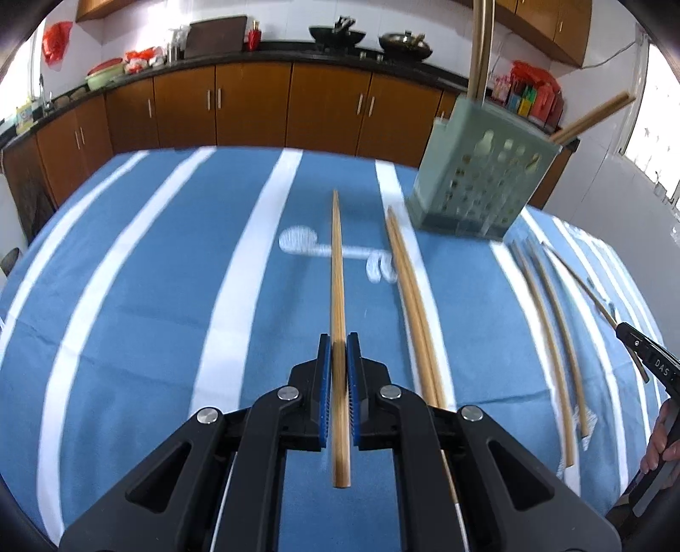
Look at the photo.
Q: does the point at (x=303, y=373) sit closer to the lens than the point at (x=522, y=395) does
Reply YES or NO.
A: YES.
Q: does the point at (x=276, y=132) sit closer to the lens than the point at (x=521, y=230) does
Reply YES or NO.
A: NO.
Q: does the point at (x=458, y=206) sit closer to the lens than the point at (x=151, y=146) does
Reply YES or NO.
A: YES.
Q: From this vantage point, how far off is the point at (x=162, y=117)? Report lengths in m.
A: Roughly 0.989 metres.
Q: What's the as-the-crow-flies distance from the point at (x=522, y=395) to the point at (x=521, y=230)? Report lengths in m.
A: Roughly 0.267 metres.
